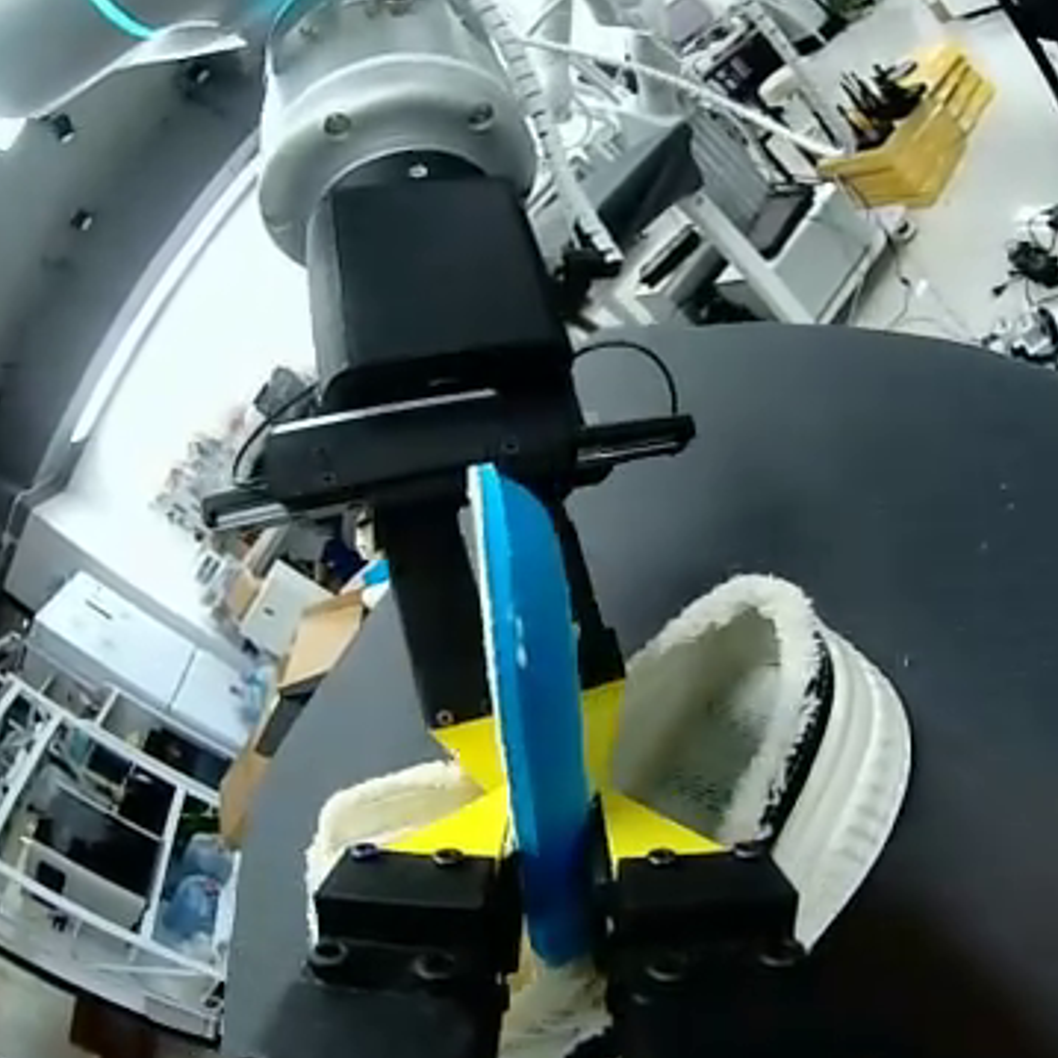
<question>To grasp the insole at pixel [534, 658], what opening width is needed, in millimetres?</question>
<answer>13mm.</answer>
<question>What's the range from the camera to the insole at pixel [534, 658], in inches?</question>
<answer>4in.</answer>
